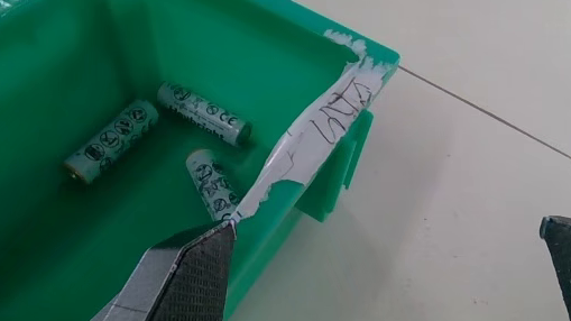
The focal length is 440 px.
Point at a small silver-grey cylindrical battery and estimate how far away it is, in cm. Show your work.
Location: (95, 156)
Edge pixels: (72, 176), (153, 106)
Apparent size = sqrt((153 - 72)^2 + (176 - 106)^2) = 107 px
Actual size ≈ 5.3 cm
Depth = focal length * actual size / apparent size = 440 * 5.3 / 107 = 21.8 cm
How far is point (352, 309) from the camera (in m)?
0.192
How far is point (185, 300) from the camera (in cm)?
7.1
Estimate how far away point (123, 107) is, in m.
0.228
